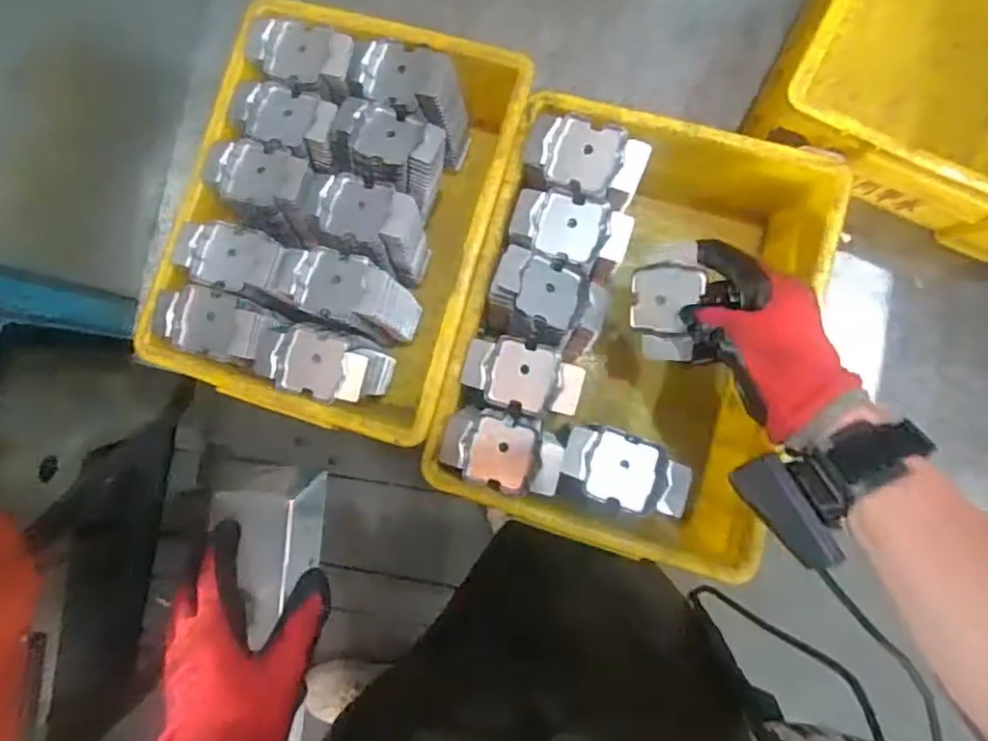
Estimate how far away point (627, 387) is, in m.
0.487
